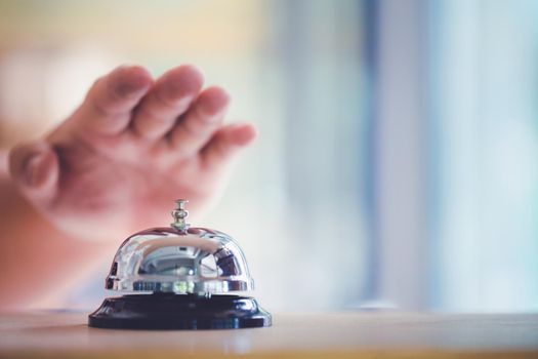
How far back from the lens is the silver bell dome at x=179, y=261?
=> approximately 66.3 cm
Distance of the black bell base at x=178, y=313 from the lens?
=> approximately 64.8 cm
